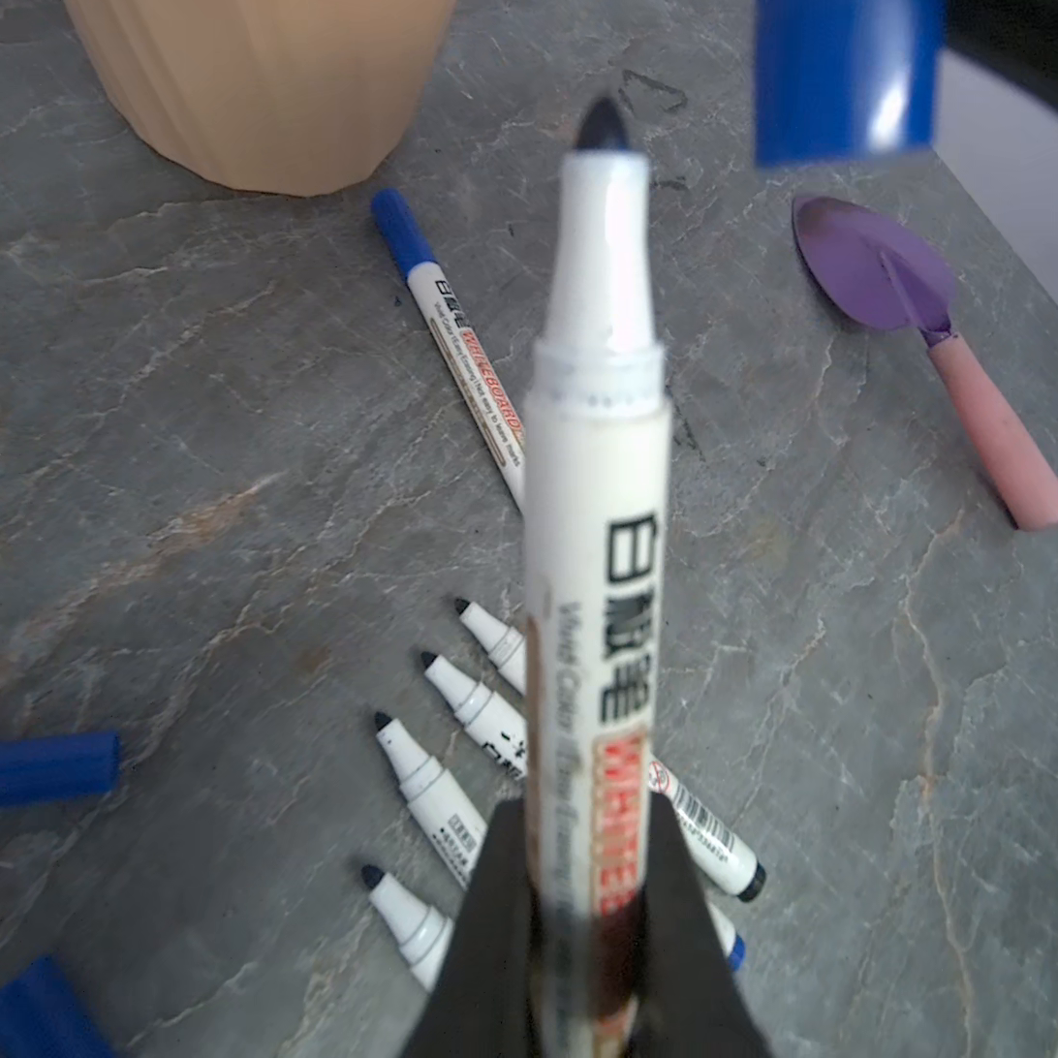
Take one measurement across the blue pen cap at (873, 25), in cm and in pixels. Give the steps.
True span ≈ 1.3 cm
Edges: (756, 32), (943, 21)
Apparent span = √((943 - 756)² + (32 - 21)²) = 187 px
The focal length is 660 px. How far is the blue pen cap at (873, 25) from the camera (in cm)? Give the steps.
Distance from the camera = focal length × true span / apparent span = 660 × 1.3 / 187 = 4.6 cm
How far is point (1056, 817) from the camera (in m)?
0.27
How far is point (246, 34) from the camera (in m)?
0.18
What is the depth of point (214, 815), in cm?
16.6
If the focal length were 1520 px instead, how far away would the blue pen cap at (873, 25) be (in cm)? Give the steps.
Distance from the camera = focal length × true span / apparent span = 1520 × 1.3 / 187 = 10.6 cm
